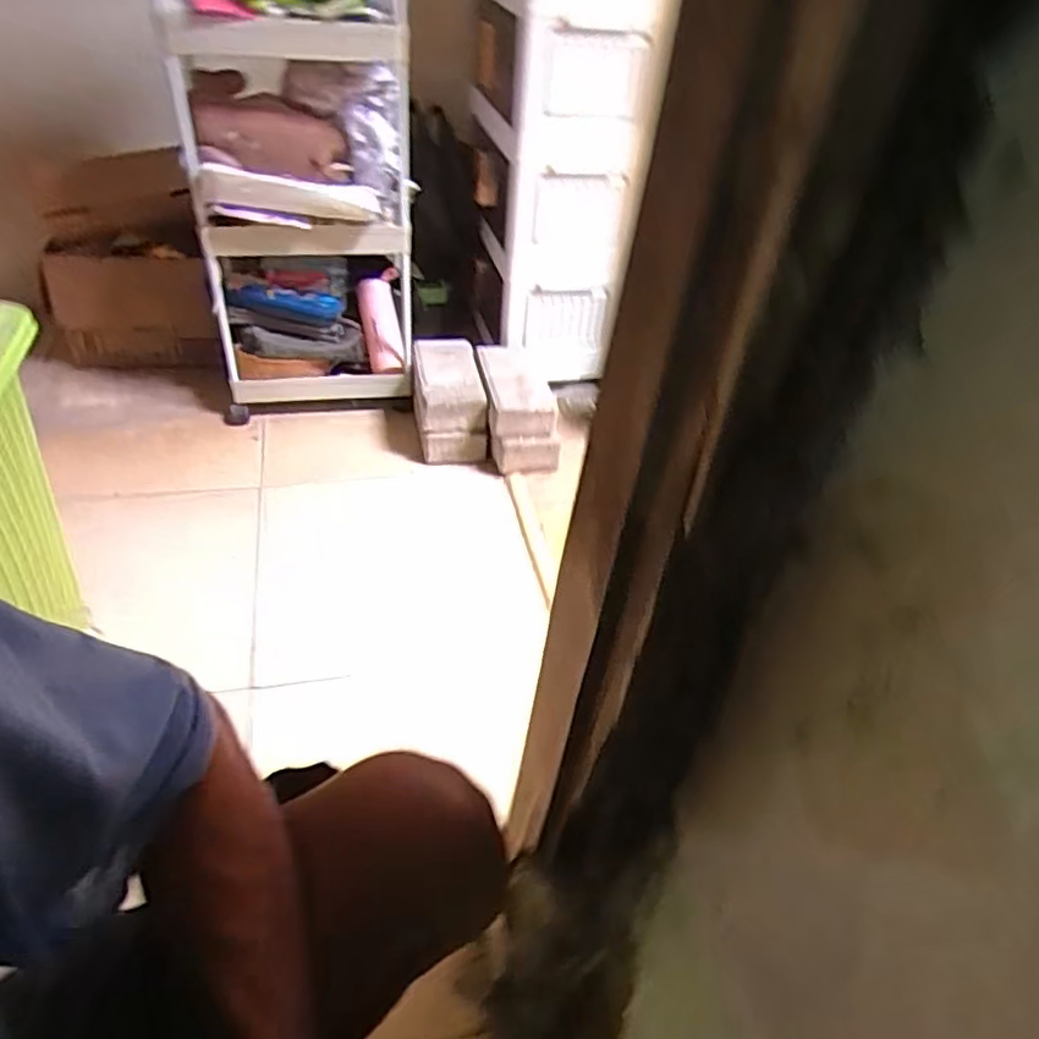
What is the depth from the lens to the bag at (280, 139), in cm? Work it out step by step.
Opposite edges: (193, 124), (348, 149)
Physical size parallel to the image plane ~ 23.9 cm
Size in pixels = sqrt((348 - 193)**2 + (149 - 124)**2) = 157 px
Focal length ~ 730 px
Depth = focal length * physical size / size in pixels = 730 * 23.9 / 157 = 111.1 cm
